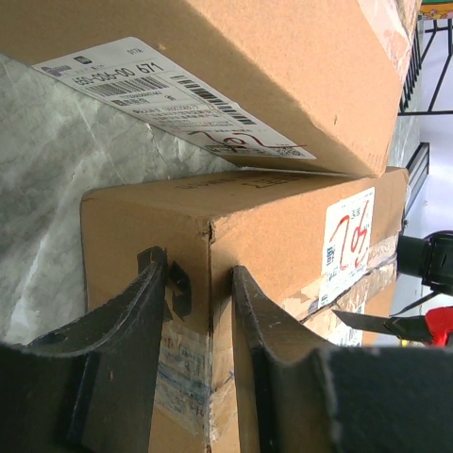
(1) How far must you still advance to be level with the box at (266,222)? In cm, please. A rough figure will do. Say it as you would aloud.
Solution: two centimetres
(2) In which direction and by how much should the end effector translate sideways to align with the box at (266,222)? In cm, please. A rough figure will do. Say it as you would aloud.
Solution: three centimetres to the right
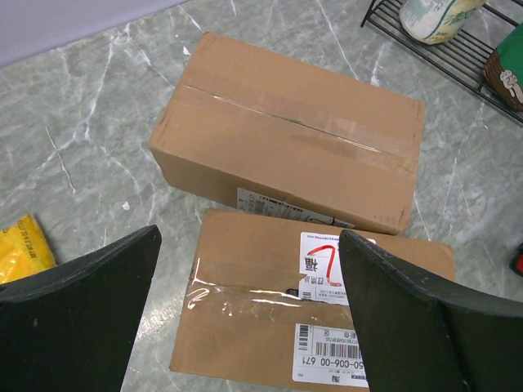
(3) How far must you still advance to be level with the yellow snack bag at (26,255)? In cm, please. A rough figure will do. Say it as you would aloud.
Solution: eight centimetres
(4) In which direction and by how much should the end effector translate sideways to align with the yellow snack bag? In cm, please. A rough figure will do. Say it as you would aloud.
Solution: twenty-four centimetres to the left
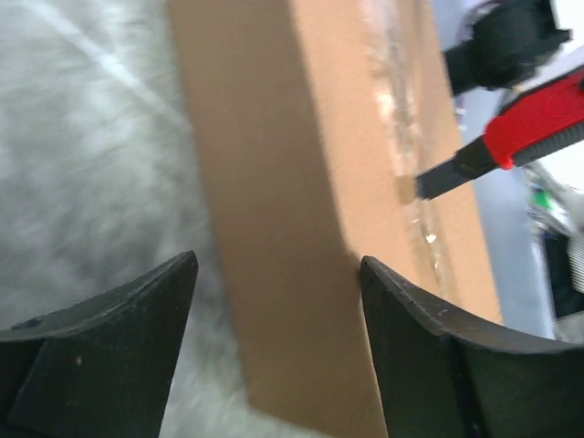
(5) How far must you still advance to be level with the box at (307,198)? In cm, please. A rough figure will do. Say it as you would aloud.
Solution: three centimetres
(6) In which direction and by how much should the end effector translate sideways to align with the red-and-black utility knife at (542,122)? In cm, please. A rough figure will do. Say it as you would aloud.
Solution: twelve centimetres to the right
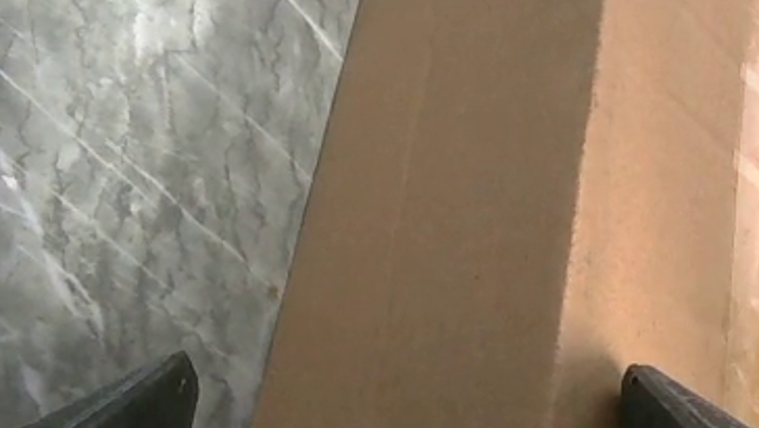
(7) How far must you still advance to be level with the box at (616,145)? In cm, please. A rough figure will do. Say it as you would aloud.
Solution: four centimetres
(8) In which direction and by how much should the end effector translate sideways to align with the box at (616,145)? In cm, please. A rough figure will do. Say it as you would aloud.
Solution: four centimetres to the right
